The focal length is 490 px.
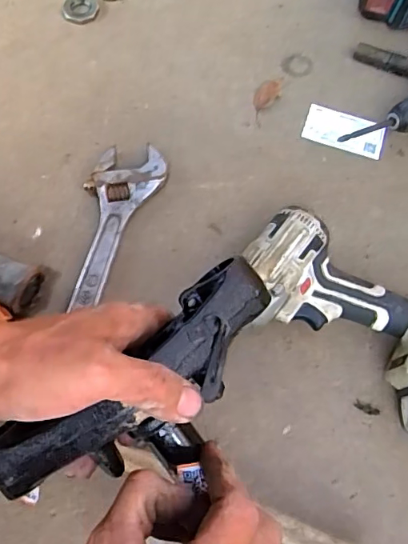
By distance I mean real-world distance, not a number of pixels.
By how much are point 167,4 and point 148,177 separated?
28.0cm

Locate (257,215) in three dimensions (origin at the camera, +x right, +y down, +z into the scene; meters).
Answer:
(0.057, -0.061, 0.526)

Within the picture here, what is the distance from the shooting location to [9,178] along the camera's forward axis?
527 mm

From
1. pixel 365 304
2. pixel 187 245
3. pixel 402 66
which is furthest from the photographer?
pixel 402 66

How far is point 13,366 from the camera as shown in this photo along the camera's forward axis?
0.252 metres

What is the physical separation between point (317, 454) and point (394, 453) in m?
0.069

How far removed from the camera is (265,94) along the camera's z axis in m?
0.569

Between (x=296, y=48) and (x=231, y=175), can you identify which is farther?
(x=296, y=48)

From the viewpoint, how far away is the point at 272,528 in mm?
267

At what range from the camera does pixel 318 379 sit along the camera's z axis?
474 millimetres

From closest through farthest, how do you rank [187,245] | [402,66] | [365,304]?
[365,304] < [187,245] < [402,66]

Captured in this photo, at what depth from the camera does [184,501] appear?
282 millimetres

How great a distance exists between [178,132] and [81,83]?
0.140 metres

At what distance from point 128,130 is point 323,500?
41.8cm

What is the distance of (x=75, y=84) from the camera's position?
0.574 meters

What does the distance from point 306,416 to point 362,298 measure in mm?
118

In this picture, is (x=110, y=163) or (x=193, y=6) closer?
(x=110, y=163)

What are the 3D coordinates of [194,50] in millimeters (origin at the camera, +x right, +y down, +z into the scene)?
(-11, -280, 598)

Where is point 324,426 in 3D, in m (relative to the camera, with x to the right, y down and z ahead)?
(0.108, 0.137, 0.460)

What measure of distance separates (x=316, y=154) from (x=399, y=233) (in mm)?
124

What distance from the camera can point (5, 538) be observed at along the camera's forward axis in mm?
419

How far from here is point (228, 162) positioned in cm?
54.3

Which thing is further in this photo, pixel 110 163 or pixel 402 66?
pixel 402 66
